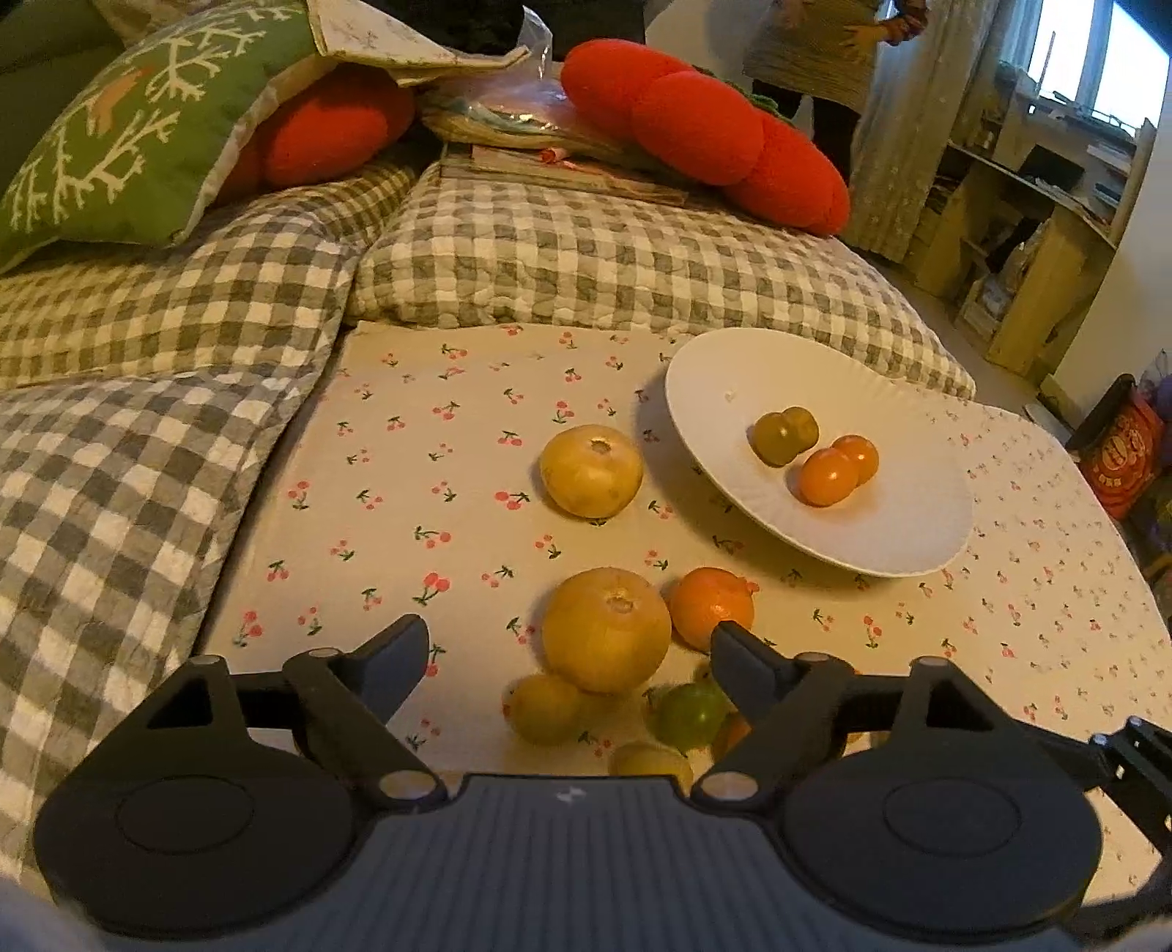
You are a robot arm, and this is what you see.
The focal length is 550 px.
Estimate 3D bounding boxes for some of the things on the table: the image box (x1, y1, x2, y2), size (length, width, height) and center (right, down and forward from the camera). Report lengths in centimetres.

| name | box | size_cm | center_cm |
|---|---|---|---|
| yellow round fruit | [508, 674, 583, 745] | [2.6, 2.4, 2.2] | [-1.6, 9.1, 19.4] |
| yellow round fruit | [541, 568, 672, 694] | [4.8, 4.3, 3.8] | [0.6, 6.7, 21.1] |
| yellow round fruit | [539, 425, 643, 519] | [4.7, 3.9, 3.4] | [0.1, 0.3, 27.5] |

